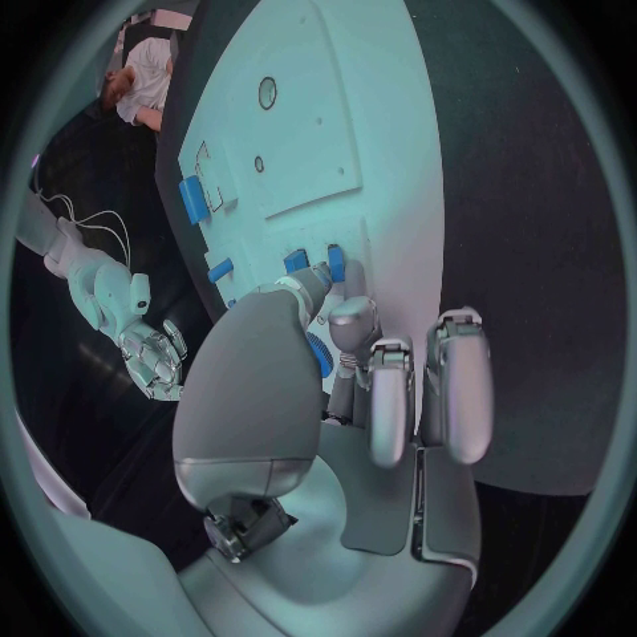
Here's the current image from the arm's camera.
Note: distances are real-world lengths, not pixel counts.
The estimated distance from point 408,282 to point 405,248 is 21 mm.
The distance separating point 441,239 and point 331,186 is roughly 80 mm.
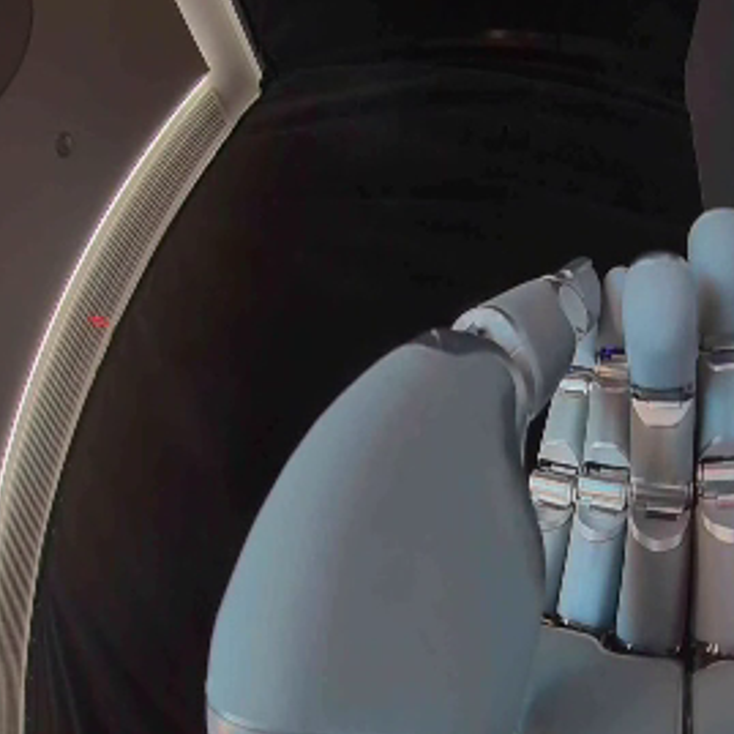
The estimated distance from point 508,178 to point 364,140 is 434 mm.
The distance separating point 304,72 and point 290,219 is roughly 702 mm.
